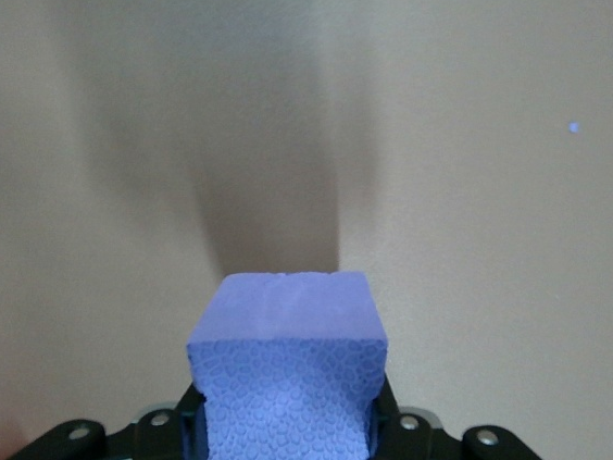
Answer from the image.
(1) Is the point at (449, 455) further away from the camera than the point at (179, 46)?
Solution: no
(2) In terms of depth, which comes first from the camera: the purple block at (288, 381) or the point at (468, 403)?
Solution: purple block at (288, 381)
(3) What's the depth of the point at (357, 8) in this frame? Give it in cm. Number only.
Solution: 19.5
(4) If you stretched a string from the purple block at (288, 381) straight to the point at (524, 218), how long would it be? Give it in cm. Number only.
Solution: 16.3
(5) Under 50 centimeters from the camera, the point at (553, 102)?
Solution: yes
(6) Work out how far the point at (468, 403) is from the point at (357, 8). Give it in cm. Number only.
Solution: 22.6
